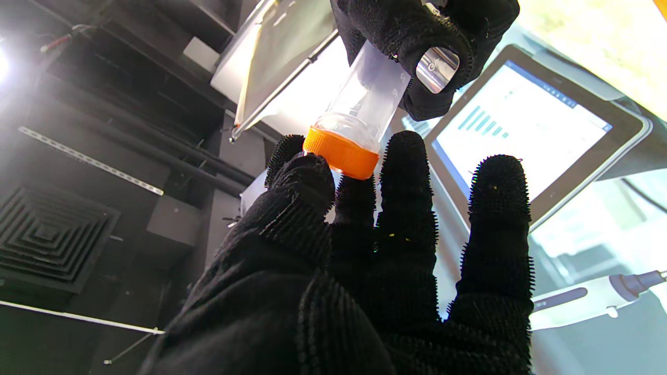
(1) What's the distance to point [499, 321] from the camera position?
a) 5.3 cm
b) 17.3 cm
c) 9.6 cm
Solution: c
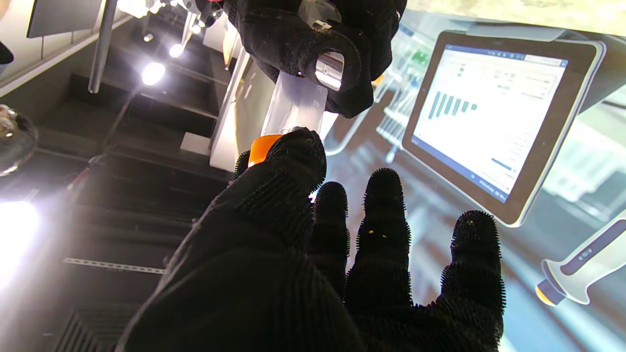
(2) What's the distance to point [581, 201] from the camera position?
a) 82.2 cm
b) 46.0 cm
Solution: b
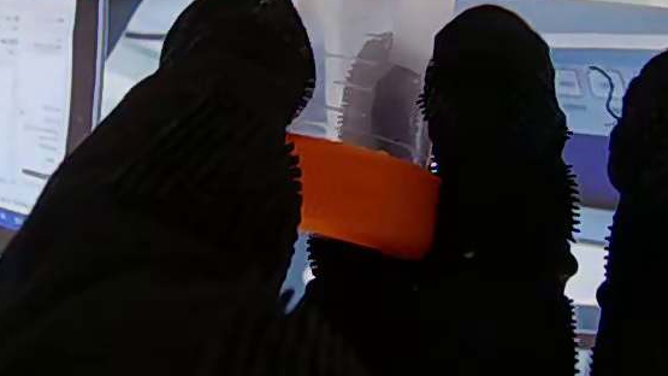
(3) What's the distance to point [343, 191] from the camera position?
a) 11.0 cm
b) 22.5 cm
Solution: a
